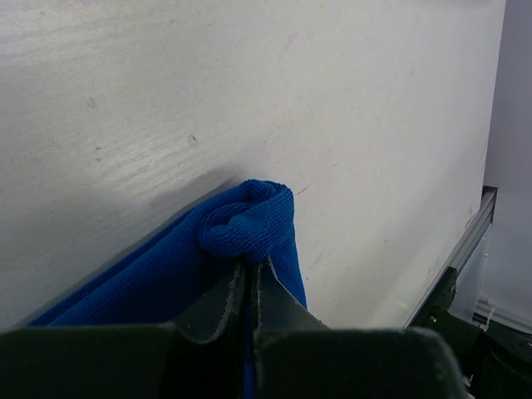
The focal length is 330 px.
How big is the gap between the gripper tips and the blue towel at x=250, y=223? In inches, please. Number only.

0.9

